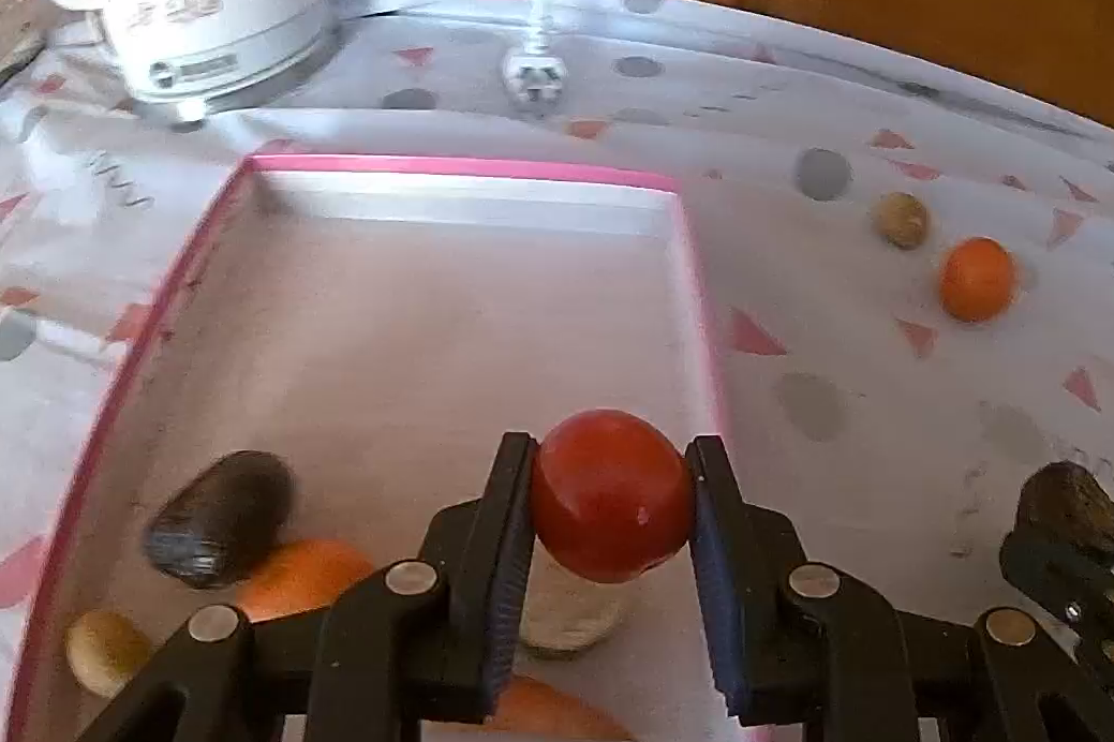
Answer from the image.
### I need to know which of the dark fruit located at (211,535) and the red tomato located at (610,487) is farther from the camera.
dark fruit

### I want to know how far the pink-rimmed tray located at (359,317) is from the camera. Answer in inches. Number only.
9.1

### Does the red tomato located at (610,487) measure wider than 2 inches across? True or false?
false

